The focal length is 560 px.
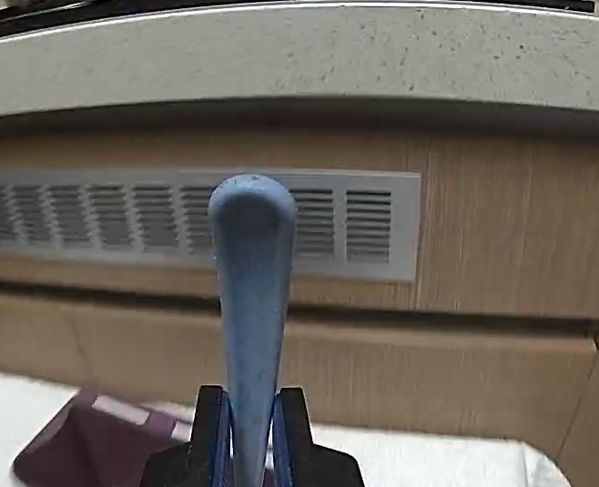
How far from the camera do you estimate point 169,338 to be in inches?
17.85

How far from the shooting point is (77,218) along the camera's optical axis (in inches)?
16.05

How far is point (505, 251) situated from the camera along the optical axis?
36.0 centimetres

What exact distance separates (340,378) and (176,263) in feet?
0.519

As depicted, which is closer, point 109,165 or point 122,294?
point 109,165

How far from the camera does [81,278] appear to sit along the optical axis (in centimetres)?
43.7

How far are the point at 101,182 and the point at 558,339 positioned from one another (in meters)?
0.362

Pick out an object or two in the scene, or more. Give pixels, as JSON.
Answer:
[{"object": "blue-grey spatula", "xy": [253, 296]}]

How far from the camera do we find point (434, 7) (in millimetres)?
270

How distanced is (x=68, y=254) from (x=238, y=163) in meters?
0.172

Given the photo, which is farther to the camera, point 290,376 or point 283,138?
point 290,376

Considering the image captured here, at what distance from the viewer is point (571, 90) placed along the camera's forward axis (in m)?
0.277

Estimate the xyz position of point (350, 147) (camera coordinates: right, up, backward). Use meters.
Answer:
(0.032, 0.060, -0.346)

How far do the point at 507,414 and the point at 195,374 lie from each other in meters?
0.268

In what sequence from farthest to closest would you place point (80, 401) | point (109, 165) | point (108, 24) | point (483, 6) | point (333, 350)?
point (333, 350) → point (109, 165) → point (80, 401) → point (108, 24) → point (483, 6)

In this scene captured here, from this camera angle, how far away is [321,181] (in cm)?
36.0

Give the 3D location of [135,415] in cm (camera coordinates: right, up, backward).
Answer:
(-10.4, -11.0, -33.6)

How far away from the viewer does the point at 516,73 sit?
0.280 meters
